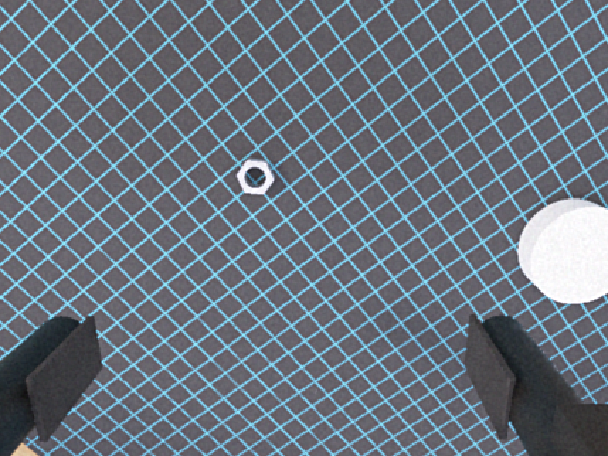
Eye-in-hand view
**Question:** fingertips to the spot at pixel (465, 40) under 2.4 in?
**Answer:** no

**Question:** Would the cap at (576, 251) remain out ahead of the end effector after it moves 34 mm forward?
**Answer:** yes

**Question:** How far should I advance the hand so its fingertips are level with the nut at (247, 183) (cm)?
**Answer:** Along the gripper's pointing direction, the nut at (247, 183) lies ahead of the fingertips by 9.0 cm.

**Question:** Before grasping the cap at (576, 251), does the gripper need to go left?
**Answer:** no

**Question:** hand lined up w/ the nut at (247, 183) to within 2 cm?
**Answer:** no

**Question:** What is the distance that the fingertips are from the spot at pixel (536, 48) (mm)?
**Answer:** Measured at the fingertips, my distance to the spot at pixel (536, 48) is 152 mm.

